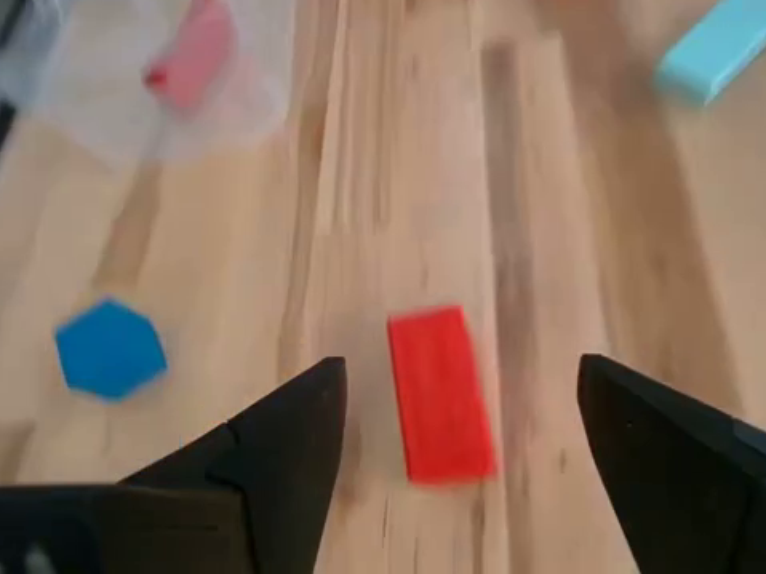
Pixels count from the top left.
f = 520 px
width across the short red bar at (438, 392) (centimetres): 3
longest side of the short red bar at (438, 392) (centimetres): 6
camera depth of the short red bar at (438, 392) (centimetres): 18
